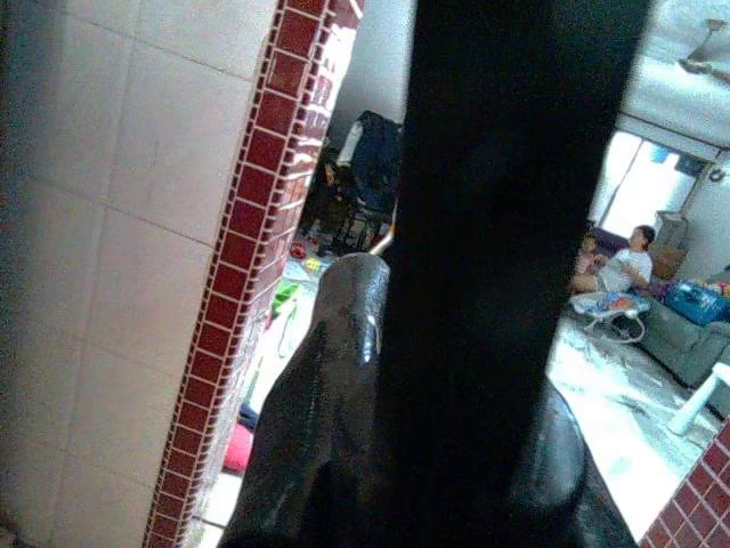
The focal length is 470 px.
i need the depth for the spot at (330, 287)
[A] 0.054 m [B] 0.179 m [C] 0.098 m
C
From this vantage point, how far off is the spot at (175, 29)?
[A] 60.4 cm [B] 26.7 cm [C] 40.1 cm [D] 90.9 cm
A
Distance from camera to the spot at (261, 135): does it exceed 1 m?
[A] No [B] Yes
A
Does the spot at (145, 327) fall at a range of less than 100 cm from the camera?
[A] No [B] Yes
B
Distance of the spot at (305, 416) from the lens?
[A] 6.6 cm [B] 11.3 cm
A
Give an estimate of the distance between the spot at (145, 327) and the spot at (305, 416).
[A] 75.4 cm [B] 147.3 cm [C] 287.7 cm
A
